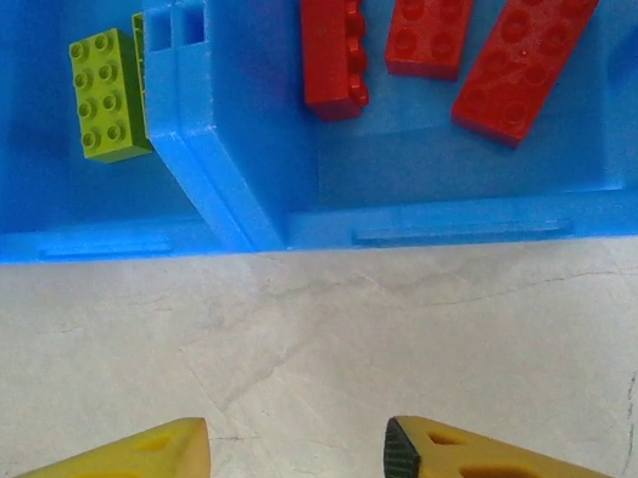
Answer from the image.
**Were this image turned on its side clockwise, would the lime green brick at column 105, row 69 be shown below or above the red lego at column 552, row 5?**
above

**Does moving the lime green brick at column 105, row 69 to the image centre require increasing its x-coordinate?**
yes

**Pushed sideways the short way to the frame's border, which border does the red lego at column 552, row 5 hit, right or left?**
right

